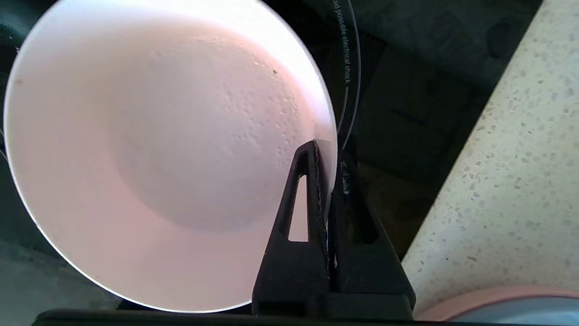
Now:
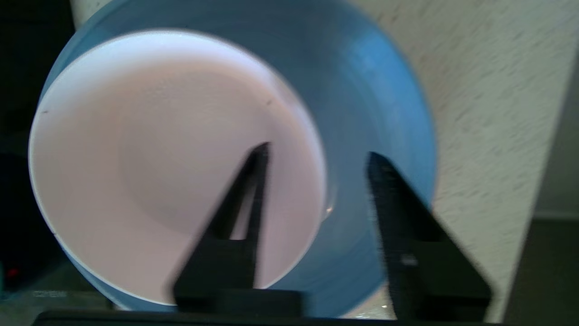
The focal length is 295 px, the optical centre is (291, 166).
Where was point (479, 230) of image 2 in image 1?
out of view
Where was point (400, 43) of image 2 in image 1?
out of view
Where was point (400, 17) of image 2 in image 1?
out of view
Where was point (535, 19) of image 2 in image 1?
out of view
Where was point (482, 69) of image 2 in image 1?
out of view
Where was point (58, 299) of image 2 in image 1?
out of view
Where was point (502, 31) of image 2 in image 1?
out of view
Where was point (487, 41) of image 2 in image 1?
out of view
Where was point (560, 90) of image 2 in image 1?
out of view
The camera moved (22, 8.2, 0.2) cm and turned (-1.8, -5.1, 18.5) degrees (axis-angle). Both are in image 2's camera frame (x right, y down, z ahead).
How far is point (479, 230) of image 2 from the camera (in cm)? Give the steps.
Same point in image 1: out of view, so can't triangulate
Estimated depth ~ 20.5 cm
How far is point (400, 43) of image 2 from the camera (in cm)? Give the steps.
Same point in image 1: out of view, so can't triangulate
Estimated depth ~ 17.2 cm
